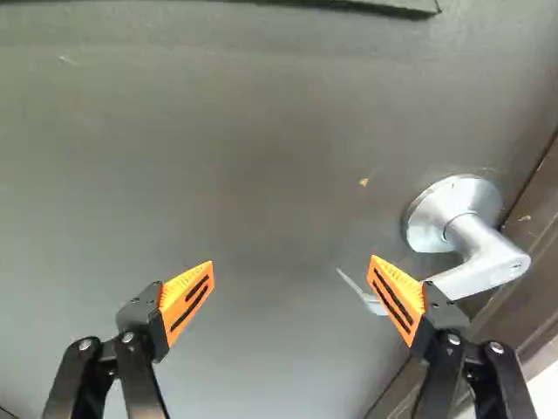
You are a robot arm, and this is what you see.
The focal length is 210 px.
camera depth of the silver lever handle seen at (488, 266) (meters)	0.144
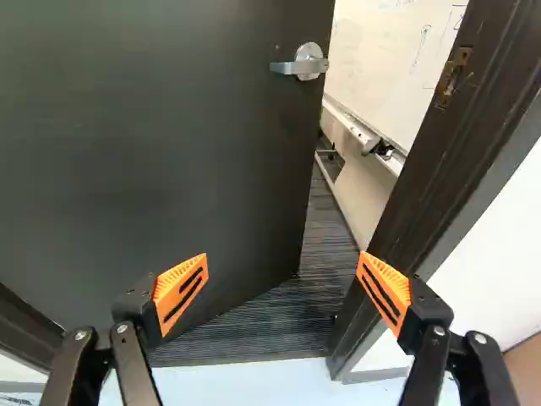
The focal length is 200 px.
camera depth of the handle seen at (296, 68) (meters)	0.492
